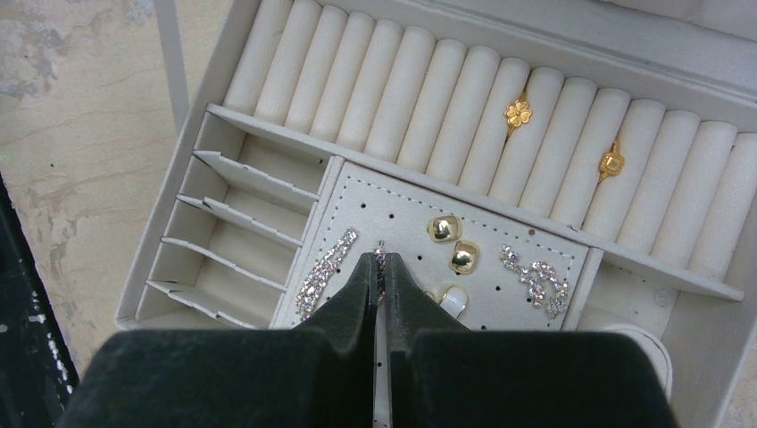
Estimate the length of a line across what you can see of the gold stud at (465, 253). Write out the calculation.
Real size ≈ 1.3 cm
Edge pixels: (460, 273), (469, 241)
Size in the image = √((469 - 460)² + (273 - 241)²) = 33 px
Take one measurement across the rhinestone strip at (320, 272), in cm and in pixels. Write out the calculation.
Real size ≈ 3.9 cm
Edge pixels: (297, 314), (346, 230)
Size in the image = √((346 - 297)² + (314 - 230)²) = 97 px
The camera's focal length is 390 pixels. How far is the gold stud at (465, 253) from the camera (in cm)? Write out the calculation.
Depth = focal length · real size / size in the image = 390 · 1.3 / 33 = 15.4 cm
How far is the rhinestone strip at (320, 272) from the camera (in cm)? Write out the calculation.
Depth = focal length · real size / size in the image = 390 · 3.9 / 97 = 15.7 cm
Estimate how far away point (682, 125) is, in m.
0.148
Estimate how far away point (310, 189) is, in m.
0.187
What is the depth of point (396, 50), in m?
0.166
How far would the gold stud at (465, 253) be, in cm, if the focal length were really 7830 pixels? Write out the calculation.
Depth = focal length · real size / size in the image = 7830 · 1.3 / 33 = 308.5 cm
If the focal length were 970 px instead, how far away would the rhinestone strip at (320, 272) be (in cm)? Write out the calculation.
Depth = focal length · real size / size in the image = 970 · 3.9 / 97 = 39.0 cm
